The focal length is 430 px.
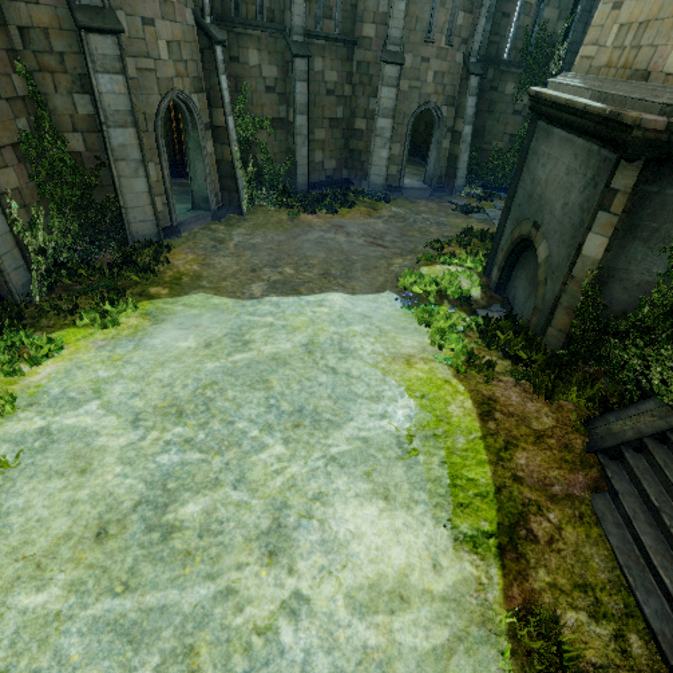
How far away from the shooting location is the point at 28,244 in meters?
9.78

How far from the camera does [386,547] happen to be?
18.0 ft

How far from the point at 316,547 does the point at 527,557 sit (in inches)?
116

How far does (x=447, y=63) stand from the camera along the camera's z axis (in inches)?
756

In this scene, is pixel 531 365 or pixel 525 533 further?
pixel 531 365

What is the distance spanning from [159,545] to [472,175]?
22.9m

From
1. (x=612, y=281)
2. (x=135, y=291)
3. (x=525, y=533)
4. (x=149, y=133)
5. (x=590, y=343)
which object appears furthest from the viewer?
(x=149, y=133)

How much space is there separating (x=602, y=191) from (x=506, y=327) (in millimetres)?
3269

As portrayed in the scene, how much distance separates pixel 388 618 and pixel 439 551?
109 cm

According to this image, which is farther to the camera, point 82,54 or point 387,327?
point 82,54

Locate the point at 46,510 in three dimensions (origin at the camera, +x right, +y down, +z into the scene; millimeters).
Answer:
(-3613, 2194, 5558)

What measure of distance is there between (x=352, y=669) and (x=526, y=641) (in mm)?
2070

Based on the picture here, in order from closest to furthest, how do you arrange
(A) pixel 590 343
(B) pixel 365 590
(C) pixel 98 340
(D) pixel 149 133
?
(B) pixel 365 590 < (A) pixel 590 343 < (C) pixel 98 340 < (D) pixel 149 133

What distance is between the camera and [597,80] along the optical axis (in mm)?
8391

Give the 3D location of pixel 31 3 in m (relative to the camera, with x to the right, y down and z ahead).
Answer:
(-6.79, -7.45, 10.39)

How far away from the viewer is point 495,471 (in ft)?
21.7

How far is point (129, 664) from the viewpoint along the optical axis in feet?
14.4

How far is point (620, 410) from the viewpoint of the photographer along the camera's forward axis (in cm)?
731

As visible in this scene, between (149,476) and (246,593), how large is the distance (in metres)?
2.14

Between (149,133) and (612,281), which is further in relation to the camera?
(149,133)

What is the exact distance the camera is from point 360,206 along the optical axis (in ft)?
60.9

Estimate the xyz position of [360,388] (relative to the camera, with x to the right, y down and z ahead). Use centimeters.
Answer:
(47, 99, 794)

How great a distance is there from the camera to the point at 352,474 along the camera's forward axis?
20.7ft
